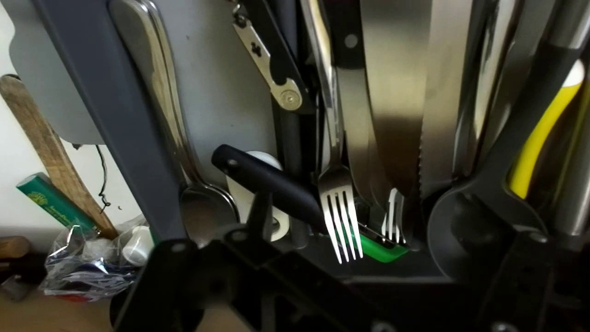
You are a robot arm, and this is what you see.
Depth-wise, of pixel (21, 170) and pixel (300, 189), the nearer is pixel (300, 189).
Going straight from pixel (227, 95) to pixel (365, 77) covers 9.5 centimetres.
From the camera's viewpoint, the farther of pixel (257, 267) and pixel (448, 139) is pixel (448, 139).
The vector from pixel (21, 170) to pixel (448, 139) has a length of 36.4 centimetres.
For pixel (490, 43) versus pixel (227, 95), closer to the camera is pixel (490, 43).
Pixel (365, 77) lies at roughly 20.9 centimetres from the camera.
